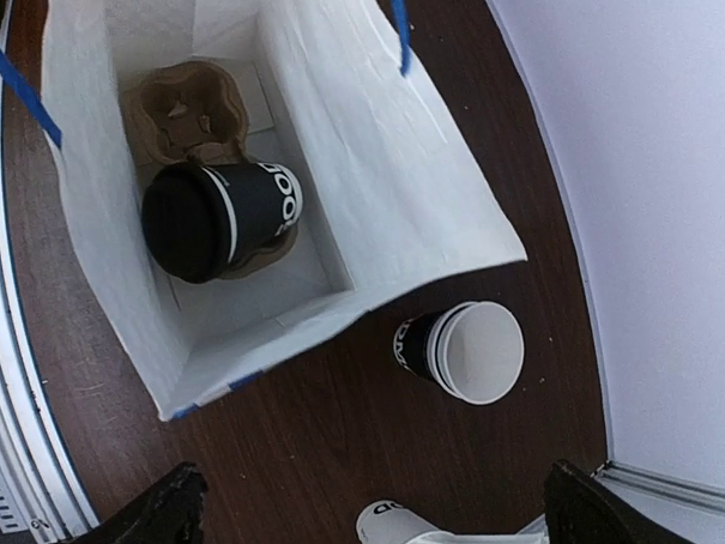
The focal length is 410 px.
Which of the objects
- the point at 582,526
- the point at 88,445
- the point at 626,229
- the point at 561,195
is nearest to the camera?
the point at 582,526

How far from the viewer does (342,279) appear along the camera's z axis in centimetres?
39.3

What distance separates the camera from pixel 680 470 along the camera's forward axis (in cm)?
45.8

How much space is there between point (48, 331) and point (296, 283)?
0.260 meters

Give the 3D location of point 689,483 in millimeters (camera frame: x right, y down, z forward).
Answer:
(520, 337, 438)

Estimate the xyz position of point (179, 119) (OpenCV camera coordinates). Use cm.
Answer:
(-18.4, -15.3, 36.0)

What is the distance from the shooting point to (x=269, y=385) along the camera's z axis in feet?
1.268

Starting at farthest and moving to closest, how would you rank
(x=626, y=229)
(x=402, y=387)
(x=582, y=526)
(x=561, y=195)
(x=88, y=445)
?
(x=561, y=195) > (x=626, y=229) > (x=402, y=387) > (x=88, y=445) > (x=582, y=526)

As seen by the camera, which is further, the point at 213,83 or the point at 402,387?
the point at 402,387

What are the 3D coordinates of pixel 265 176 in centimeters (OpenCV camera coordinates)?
(-7.6, -7.4, 30.7)

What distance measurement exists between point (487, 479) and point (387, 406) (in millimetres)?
189

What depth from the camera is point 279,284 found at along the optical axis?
397mm

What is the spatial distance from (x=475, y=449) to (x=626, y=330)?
0.305m

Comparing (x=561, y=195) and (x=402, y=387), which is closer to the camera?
(x=402, y=387)

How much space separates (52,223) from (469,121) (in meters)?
0.511

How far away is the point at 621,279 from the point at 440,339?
378mm

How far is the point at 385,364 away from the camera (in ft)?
1.419

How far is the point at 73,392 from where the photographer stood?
314 mm

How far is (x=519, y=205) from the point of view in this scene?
52.4 centimetres

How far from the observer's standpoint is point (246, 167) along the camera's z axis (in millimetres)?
304

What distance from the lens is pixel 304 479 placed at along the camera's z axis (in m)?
0.389

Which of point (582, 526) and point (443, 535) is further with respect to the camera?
point (443, 535)

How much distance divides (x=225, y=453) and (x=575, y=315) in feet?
1.663
